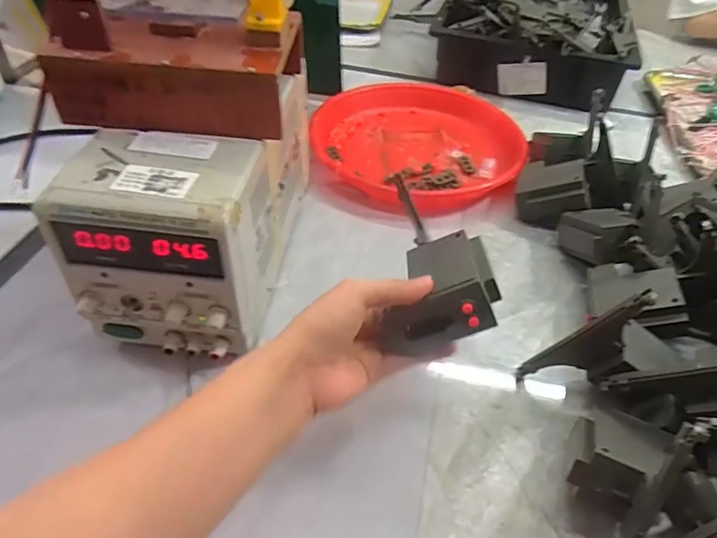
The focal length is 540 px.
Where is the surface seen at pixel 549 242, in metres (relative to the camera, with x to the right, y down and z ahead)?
(0.213, -0.030, 0.587)

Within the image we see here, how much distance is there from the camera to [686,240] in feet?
1.622

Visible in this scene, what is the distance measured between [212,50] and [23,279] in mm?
277

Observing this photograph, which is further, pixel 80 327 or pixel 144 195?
pixel 80 327

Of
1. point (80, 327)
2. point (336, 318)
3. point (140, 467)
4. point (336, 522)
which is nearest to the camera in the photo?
point (140, 467)

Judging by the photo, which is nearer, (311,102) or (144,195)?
(144,195)

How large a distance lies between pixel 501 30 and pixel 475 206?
1.158ft

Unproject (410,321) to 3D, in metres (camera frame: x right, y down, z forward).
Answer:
(0.035, 0.035, 0.359)

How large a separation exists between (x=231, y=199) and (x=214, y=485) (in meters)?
0.182

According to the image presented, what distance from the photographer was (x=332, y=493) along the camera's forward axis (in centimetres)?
38.1

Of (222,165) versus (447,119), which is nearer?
(222,165)

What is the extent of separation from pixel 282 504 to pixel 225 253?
175mm

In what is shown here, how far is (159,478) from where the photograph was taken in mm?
262

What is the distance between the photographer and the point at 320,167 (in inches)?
25.82

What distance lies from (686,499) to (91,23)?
0.510 meters

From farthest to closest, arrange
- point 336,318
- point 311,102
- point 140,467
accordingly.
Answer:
point 311,102 → point 336,318 → point 140,467

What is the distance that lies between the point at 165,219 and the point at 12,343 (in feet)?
0.691

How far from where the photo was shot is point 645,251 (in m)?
0.472

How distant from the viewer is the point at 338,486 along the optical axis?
384 millimetres

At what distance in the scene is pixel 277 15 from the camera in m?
0.420

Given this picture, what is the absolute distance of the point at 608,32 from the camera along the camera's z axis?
83.9cm

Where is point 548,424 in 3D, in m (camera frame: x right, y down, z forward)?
(0.152, 0.125, 0.423)

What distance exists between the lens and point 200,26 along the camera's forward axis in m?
0.449
